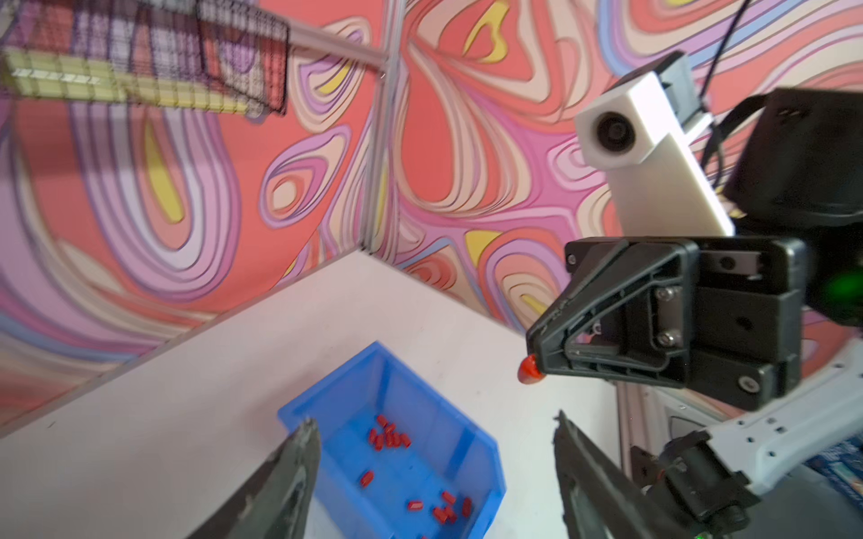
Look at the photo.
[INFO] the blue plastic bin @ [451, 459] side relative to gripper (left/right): right
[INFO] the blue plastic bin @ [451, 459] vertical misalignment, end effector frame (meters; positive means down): 0.310
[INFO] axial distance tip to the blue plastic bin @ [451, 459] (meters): 0.187
